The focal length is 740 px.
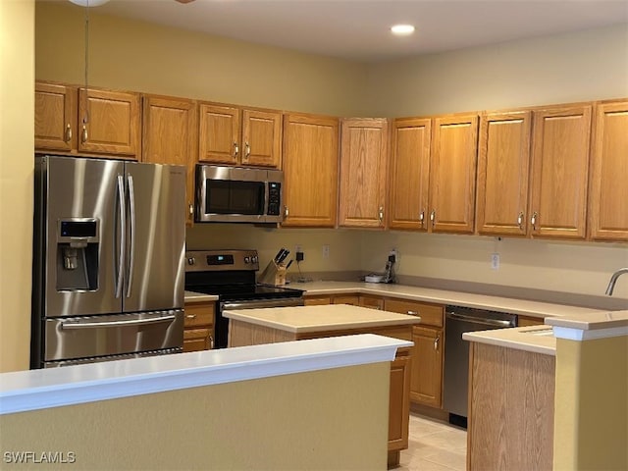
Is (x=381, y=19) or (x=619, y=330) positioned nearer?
(x=619, y=330)

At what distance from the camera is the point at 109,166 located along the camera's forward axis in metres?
4.28

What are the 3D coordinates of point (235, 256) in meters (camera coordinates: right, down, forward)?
(-0.59, 0.16, 5.56)

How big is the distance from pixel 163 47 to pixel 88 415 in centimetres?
393

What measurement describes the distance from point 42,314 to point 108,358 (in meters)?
0.46

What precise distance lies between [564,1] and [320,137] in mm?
2119

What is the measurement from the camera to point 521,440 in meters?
3.33

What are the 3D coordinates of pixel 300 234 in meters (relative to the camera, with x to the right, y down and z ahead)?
(-0.11, -0.01, 6.10)

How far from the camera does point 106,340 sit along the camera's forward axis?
14.1 feet

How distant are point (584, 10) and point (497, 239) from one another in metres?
1.72

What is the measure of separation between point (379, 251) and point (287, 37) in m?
2.01

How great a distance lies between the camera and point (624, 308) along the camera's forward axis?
468 cm

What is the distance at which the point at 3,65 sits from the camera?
3916 millimetres

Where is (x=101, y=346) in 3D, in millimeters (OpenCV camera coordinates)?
(-1231, 646, 4293)

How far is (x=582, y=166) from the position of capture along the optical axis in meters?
4.59

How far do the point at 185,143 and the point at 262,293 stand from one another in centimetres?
115

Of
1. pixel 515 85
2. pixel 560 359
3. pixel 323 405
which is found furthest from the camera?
pixel 515 85

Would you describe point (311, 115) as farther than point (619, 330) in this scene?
Yes

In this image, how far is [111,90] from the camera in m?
4.69

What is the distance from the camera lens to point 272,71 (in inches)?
230

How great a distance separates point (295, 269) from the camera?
19.9ft

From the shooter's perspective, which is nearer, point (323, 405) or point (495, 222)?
point (323, 405)

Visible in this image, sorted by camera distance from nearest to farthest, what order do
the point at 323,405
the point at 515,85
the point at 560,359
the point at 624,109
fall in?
the point at 323,405 < the point at 560,359 < the point at 624,109 < the point at 515,85
